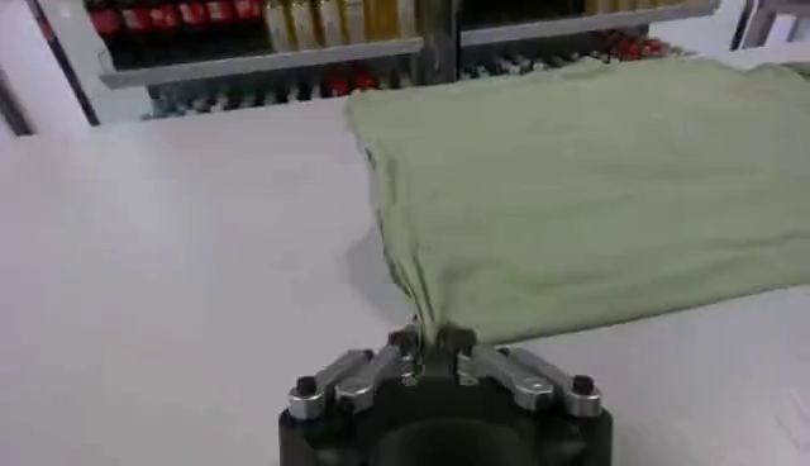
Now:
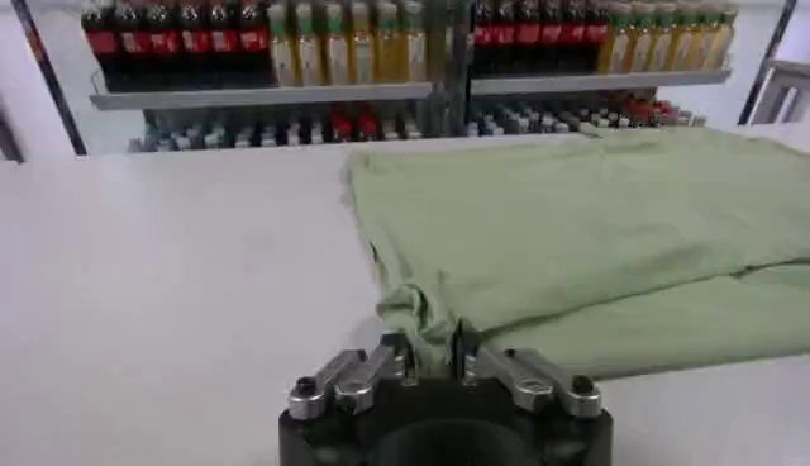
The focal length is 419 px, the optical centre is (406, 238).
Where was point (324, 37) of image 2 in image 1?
[315, 1]
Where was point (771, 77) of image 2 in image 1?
[758, 5]
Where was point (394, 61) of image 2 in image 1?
[384, 18]
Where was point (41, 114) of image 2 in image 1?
[50, 98]
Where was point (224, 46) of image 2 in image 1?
[220, 16]
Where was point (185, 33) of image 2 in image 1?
[182, 6]
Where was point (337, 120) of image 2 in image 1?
[334, 81]
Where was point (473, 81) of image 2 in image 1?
[463, 33]
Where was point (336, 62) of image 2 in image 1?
[328, 24]
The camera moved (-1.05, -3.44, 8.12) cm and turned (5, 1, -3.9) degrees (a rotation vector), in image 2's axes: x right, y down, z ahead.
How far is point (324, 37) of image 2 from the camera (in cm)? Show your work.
Match in image 1: (315, 1)
Lens distortion: small
Without the rotation = (315, 1) rotated by (-5, -1, 3.9) degrees = (326, 41)
Parallax in y = 41 − 37 = 4 px, too small to triangulate
Estimated depth ≈ 110.9 cm
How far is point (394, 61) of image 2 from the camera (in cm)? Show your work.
Match in image 1: (384, 18)
Lens distortion: small
Without the rotation = (384, 18) rotated by (-5, -1, 3.9) degrees = (391, 61)
Parallax in x = 391 − 394 = -3 px, too small to triangulate
Estimated depth ≈ 115.9 cm
